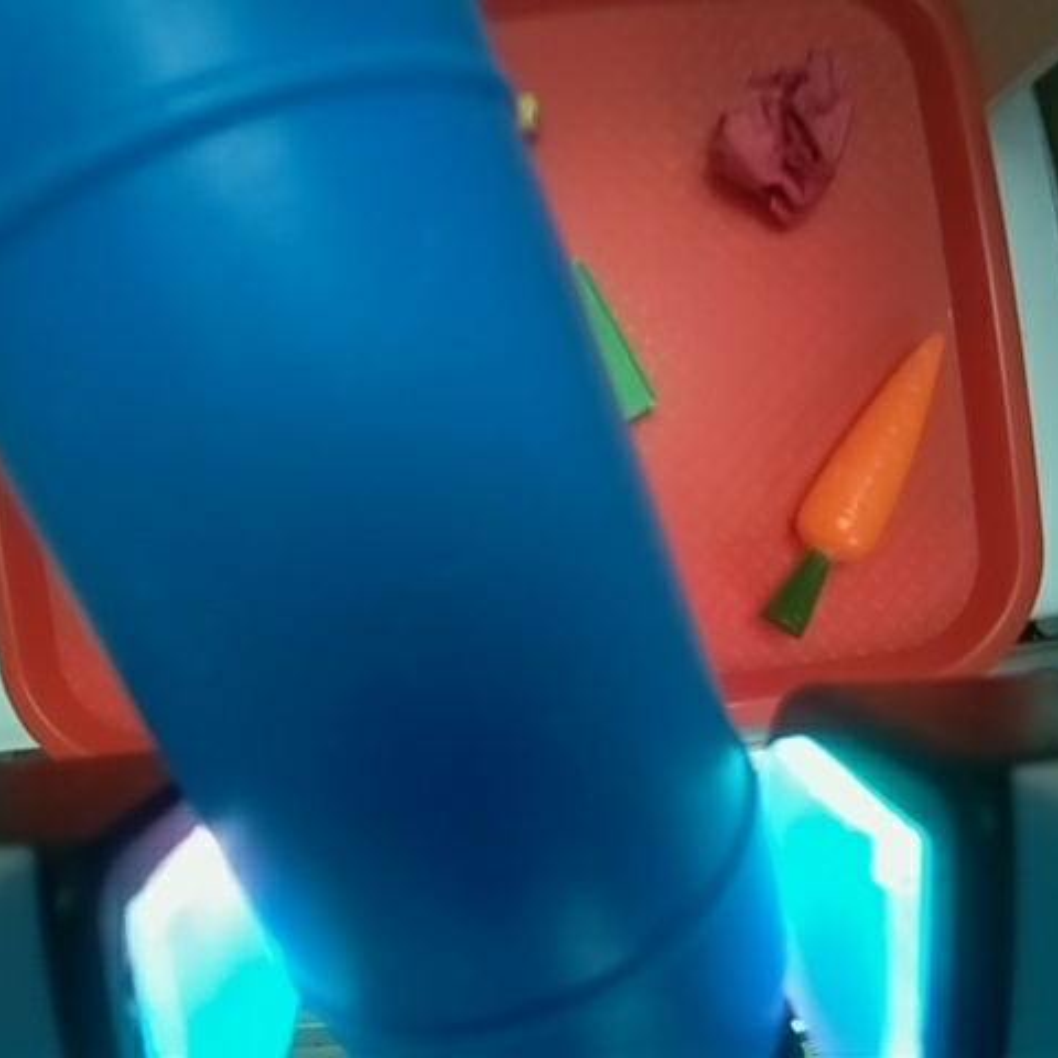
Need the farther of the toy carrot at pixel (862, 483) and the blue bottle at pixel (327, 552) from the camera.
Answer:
toy carrot
